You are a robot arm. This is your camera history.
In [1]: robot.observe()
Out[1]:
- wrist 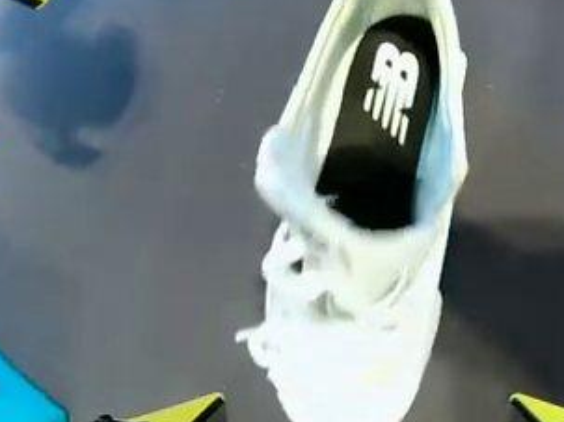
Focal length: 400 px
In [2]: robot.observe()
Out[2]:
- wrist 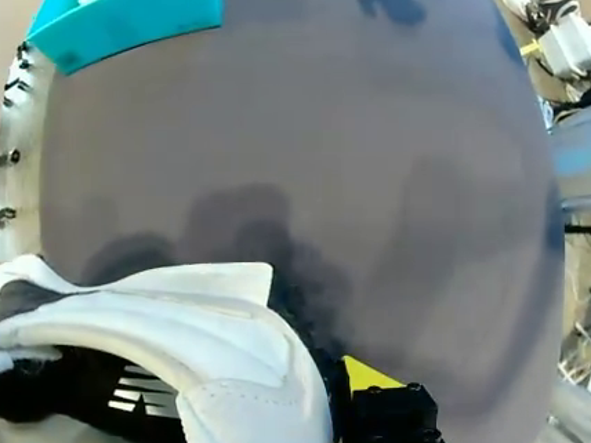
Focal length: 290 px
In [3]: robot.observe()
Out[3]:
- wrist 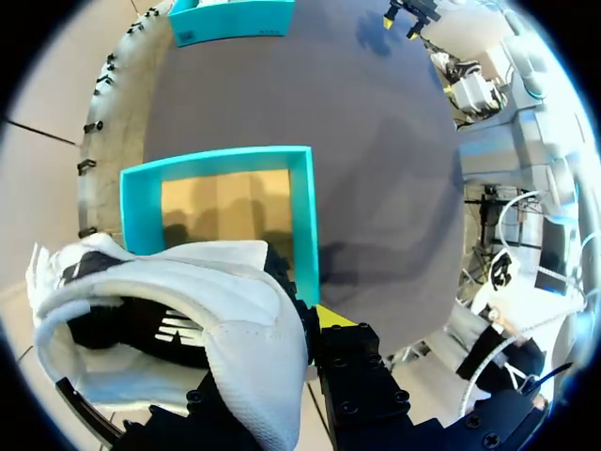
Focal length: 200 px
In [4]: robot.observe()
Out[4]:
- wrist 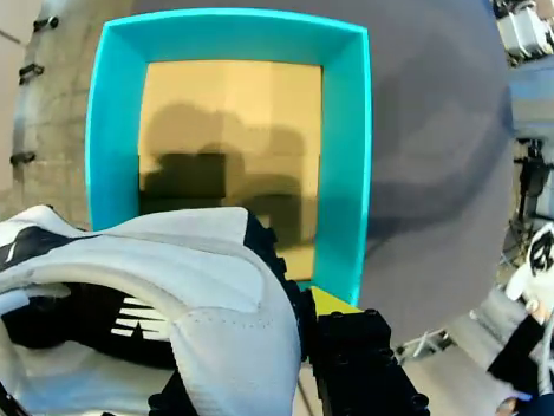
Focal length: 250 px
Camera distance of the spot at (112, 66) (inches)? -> roughly 8.1 inches
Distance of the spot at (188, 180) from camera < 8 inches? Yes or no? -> no
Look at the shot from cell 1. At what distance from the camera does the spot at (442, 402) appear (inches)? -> roughly 9.3 inches
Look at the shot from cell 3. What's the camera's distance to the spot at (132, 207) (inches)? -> roughly 9.3 inches
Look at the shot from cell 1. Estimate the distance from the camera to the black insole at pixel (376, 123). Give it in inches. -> roughly 8.7 inches
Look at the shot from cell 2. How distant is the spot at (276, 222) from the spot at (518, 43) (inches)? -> roughly 91.5 inches
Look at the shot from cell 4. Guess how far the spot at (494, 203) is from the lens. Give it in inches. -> roughly 19.5 inches
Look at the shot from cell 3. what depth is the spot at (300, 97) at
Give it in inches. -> roughly 15.2 inches
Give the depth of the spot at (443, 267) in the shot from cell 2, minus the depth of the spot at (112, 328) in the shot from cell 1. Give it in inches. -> 3.2 inches
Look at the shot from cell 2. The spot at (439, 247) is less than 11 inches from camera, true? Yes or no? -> no
